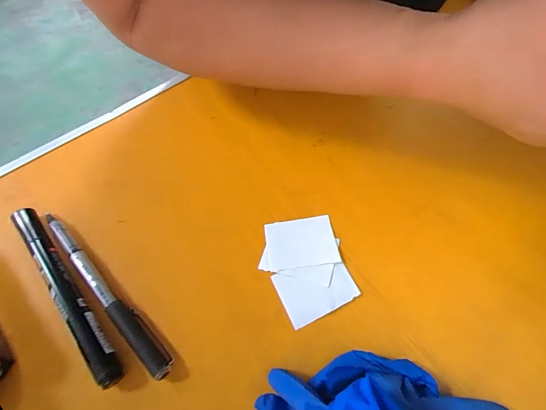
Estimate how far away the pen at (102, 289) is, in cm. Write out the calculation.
Opposite edges: (48, 214), (166, 376)
True size across the line of sight ≈ 13.7 cm
Size in pixels = sqrt((166 - 48)^2 + (376 - 214)^2) = 200 px
Focal length ≈ 320 px
Distance = focal length * true size / size in pixels = 320 * 13.7 / 200 = 21.9 cm
